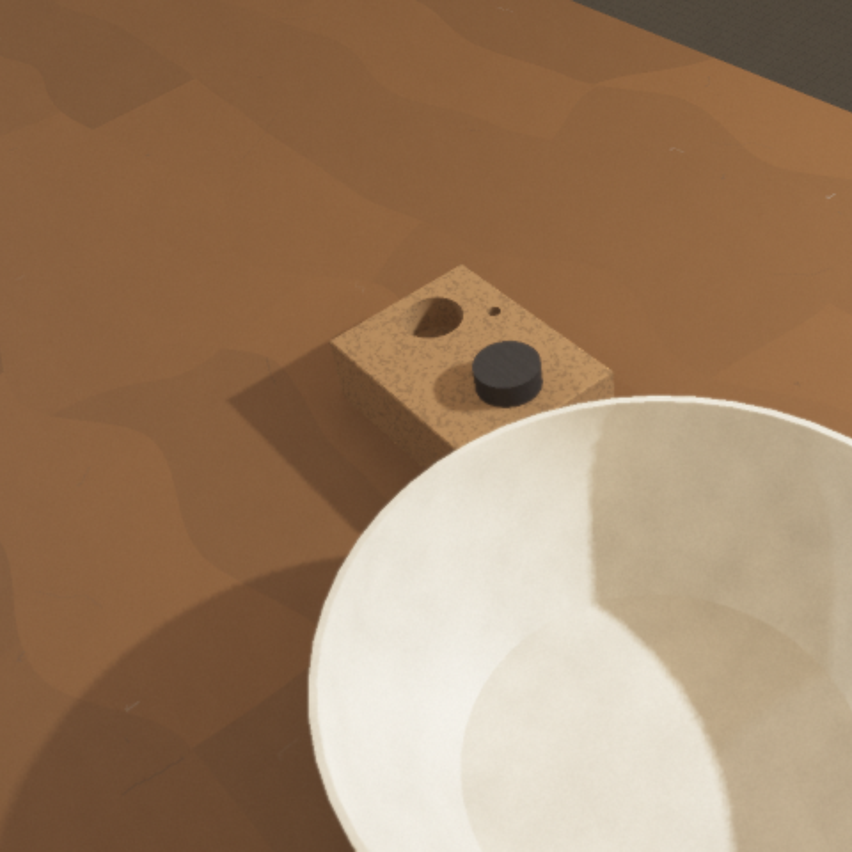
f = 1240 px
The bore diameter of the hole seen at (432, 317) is 21 mm.
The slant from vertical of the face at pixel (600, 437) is 10°.
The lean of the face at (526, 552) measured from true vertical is 40°.
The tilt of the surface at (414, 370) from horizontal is 0°.
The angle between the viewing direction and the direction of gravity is 45°.
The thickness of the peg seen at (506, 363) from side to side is 22 mm.
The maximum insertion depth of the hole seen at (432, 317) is 14 mm.
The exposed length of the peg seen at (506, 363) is 9 mm.
